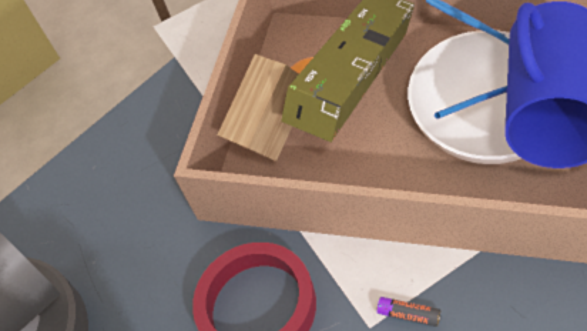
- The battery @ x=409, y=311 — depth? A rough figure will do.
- I'd estimate 64 centimeters.
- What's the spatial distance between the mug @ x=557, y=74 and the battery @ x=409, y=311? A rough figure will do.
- It comes to 22 centimeters.
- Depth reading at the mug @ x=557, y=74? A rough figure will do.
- That's 58 centimeters.
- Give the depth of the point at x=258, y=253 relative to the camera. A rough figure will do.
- The point at x=258, y=253 sits about 68 centimeters away.
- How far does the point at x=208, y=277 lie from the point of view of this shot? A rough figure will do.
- It's roughly 68 centimeters from the lens.
